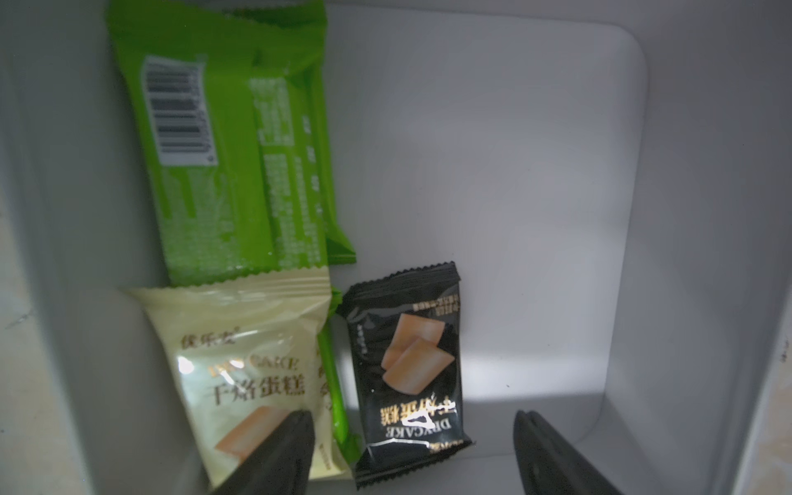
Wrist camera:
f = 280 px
To face the green packet back-up at pixel (x=224, y=76) head-on, the hand should translate 4.6cm to the left and 9.4cm up.
In this image, the depth of the green packet back-up at pixel (x=224, y=76) is roughly 7.2cm.
